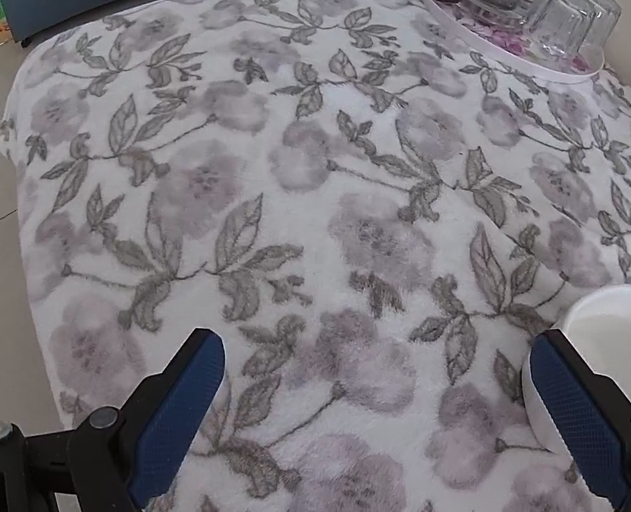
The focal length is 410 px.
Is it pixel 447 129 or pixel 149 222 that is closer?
pixel 149 222

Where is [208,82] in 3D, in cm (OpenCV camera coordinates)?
(-9.4, -14.2, 31.0)

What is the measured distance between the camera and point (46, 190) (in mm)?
254

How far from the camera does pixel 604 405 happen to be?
0.221ft

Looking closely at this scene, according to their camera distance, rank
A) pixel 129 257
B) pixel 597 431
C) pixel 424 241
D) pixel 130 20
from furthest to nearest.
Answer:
pixel 130 20 > pixel 424 241 > pixel 129 257 > pixel 597 431

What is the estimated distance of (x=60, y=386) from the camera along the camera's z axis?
20.2 centimetres

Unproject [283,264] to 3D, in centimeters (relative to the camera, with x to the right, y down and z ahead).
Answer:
(-2.0, 0.6, 25.0)

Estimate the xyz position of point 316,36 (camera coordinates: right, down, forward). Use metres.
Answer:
(-0.005, -0.210, 0.350)

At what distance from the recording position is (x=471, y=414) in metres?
0.219

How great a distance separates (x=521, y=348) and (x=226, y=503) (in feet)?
0.671

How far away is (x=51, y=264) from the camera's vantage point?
0.233 m

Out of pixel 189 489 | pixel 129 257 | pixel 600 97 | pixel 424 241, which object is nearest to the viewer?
pixel 189 489

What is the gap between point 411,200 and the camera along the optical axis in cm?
27.8

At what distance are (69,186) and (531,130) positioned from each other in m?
0.396

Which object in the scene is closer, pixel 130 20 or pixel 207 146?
pixel 207 146

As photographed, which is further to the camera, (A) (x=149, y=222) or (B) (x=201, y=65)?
(B) (x=201, y=65)

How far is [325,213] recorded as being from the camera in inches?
10.53

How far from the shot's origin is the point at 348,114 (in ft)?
1.004

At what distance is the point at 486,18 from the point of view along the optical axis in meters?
0.380

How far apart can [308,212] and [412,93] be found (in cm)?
15.6

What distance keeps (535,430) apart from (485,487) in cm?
5.0

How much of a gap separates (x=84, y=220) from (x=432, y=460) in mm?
268
